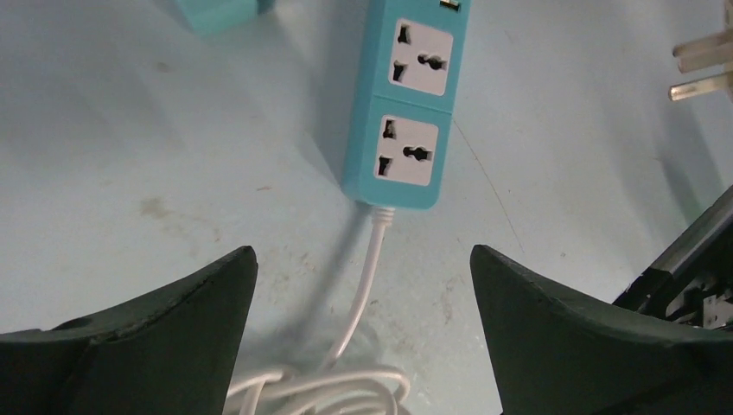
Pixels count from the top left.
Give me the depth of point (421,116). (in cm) 19.9 centimeters.
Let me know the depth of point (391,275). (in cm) 24.0 centimeters.
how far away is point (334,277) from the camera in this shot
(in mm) 227 millimeters.
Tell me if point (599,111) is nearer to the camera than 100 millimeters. No.
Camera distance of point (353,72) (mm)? 215 millimeters.
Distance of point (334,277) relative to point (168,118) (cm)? 12.6 centimeters.
